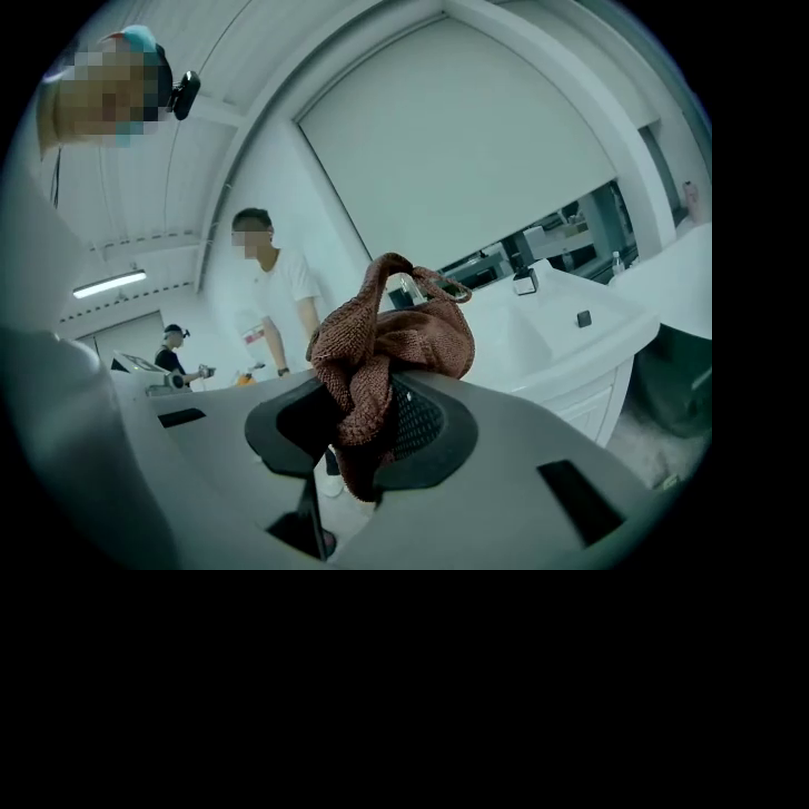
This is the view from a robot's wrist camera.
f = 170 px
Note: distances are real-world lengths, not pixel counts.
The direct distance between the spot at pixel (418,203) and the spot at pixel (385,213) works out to 19 centimetres.
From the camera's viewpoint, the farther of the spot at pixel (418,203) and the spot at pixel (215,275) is the spot at pixel (215,275).
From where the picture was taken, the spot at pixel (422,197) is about 77 centimetres away.
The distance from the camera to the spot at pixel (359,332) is 9 centimetres.
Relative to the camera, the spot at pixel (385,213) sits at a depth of 89 centimetres.
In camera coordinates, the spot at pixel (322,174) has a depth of 104 centimetres.
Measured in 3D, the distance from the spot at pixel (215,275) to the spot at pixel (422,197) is 285 centimetres.
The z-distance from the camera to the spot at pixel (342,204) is 103 centimetres.
